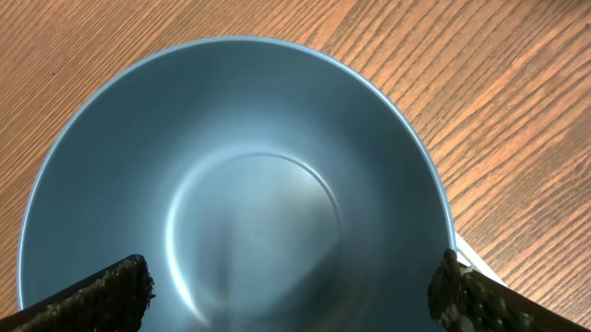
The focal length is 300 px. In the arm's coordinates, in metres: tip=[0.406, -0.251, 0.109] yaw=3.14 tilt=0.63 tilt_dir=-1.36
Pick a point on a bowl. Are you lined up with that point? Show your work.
Bowl: pixel (238, 166)
Spot straight below the gripper: (315, 247)
Error right in the image: about -0.046 m
Error up in the image: about 0.047 m
Image right, in the arm's axes = (cos(yaw), sin(yaw)) = (cos(3.14), sin(3.14)) = (-1.000, 0.002)
Image up, in the arm's axes = (-sin(yaw), cos(yaw)) = (-0.002, -1.000)
Move = error right * image right + error up * image up = -0.046 * (-1.000, 0.002) + 0.047 * (-0.002, -1.000) = (0.046, -0.047) m
Target = tip + move = (0.406, -0.251) + (0.046, -0.047) = (0.452, -0.298) m
Distance to move = sqrt(0.046^2 + (-0.047)^2) = 0.066 m
Lined up (within 0.02 m)? 0.066 >= 0.02, so no
